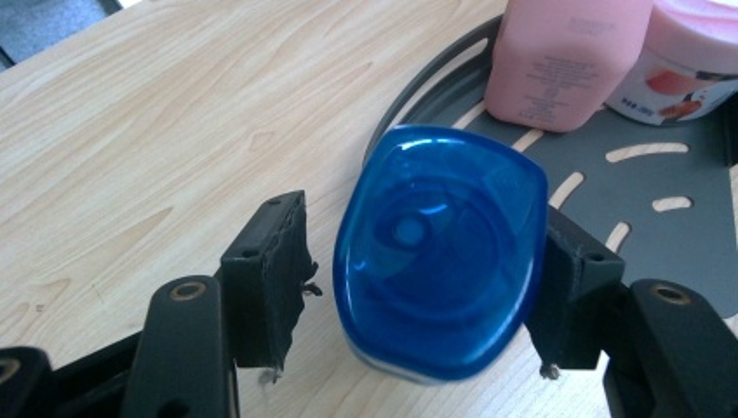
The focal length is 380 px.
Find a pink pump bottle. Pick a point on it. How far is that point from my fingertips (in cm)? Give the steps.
Where the fingertips would meet: at (401, 234), depth ≈ 11.4 cm
Pink pump bottle: at (570, 40), depth ≈ 18.6 cm
Ahead = object depth − fingertip depth = 18.6 − 11.4 = 7.2 cm
Right of the fingertips ≈ 9.0 cm
Down from the fingertips ≈ -9.1 cm
Straight-line distance = √(ahead² + right² + down²) = √(7.2² + 9.0² + (-9.1)²) = 14.7 cm
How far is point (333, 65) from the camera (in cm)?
29.0
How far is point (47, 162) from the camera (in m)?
0.265
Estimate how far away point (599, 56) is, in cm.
18.8
